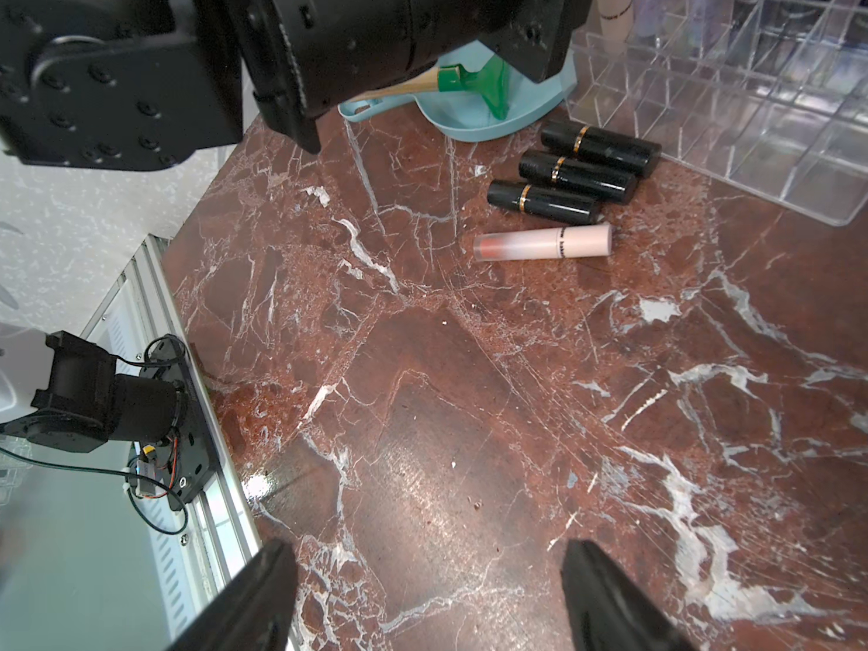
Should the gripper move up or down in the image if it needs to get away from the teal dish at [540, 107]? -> down
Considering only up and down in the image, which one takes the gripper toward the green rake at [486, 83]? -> up
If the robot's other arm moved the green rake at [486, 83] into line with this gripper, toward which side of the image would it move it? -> left
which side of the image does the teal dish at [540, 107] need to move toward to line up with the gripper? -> left
